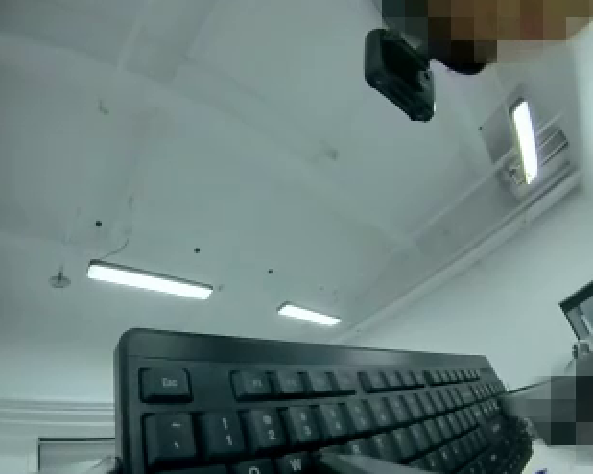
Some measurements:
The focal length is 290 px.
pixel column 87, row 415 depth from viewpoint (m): 1.9
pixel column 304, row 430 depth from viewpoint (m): 0.1
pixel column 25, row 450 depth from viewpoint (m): 1.4
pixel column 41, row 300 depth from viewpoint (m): 2.2
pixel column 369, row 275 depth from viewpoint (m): 4.4
